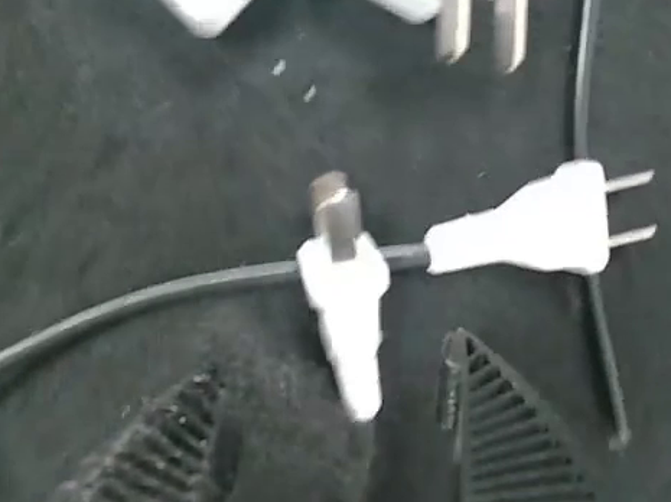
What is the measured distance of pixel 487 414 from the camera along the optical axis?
10.5 centimetres

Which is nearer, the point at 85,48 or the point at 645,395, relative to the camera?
the point at 85,48

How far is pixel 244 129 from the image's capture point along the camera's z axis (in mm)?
140

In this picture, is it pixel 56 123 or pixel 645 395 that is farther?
pixel 645 395

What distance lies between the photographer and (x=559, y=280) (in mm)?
161

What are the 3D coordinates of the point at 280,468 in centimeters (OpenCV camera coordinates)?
(-1.3, 5.1, 15.2)

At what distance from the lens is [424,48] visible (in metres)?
0.146

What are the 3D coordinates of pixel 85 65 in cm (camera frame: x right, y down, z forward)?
(-5.0, -3.7, 13.2)

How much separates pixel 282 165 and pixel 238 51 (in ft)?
0.082

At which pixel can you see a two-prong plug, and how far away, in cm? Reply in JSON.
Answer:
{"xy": [541, 219], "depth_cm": 14.9}

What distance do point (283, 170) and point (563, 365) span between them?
0.279 feet

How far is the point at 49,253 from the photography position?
13.5cm

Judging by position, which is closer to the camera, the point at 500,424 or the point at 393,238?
the point at 500,424

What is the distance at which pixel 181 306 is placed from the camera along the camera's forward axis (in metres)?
0.142

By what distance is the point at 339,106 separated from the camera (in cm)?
14.3

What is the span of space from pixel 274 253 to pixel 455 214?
0.140 feet

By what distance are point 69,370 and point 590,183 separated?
12.1 centimetres

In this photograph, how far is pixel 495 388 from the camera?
11.1cm

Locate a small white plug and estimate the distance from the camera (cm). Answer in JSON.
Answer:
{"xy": [344, 299], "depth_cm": 13.4}
